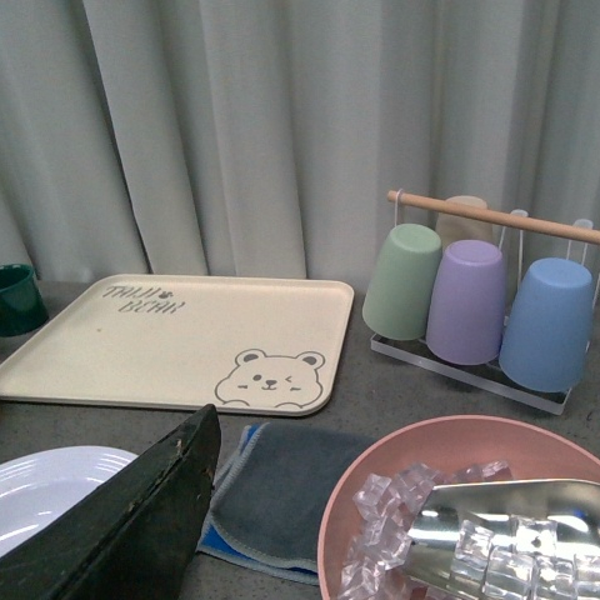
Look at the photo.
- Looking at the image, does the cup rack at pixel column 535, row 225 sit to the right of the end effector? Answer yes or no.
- Yes.
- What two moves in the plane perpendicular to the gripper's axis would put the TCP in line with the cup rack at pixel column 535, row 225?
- 15.3 cm right; 11.0 cm down.
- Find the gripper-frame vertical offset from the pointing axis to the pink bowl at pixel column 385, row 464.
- 19.6 cm down.
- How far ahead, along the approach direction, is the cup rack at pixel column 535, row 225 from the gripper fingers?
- 39.6 cm.
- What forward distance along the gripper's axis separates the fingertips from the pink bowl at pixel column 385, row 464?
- 16.6 cm.
